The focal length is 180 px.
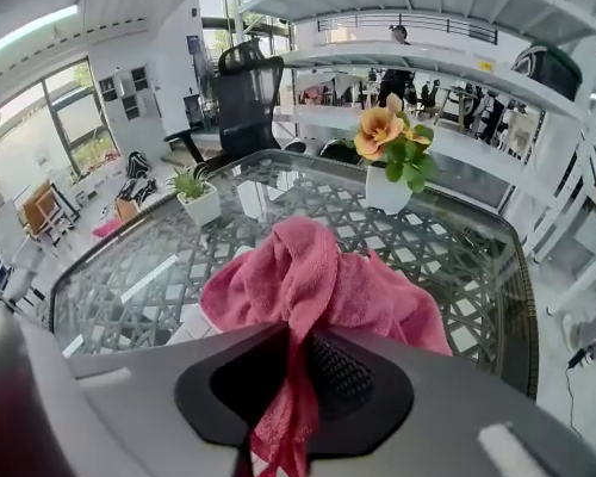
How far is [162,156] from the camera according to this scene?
2837mm

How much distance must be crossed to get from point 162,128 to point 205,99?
1006mm

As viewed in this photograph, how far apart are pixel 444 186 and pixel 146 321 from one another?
69.10 inches

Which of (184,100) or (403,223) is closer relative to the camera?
(403,223)

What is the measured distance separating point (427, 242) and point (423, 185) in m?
0.09

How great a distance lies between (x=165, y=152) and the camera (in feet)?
9.31

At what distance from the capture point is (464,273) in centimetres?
17.7

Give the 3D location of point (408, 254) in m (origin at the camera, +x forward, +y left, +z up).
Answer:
(0.210, -0.142, -0.021)

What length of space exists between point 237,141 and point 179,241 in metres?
1.03

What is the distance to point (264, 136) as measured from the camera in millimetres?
953

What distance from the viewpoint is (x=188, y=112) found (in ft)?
9.33

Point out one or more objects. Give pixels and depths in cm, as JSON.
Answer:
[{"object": "cloth", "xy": [310, 284], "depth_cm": 10.4}]

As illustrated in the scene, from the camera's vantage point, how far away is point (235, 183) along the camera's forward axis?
372mm

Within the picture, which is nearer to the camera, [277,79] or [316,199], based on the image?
[316,199]

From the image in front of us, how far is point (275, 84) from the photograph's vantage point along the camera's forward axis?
0.78 m

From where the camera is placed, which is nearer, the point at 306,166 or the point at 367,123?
the point at 367,123

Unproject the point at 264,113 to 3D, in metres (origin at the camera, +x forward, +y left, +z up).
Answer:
(0.886, 0.194, 0.703)

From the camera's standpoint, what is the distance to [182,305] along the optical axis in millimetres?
176
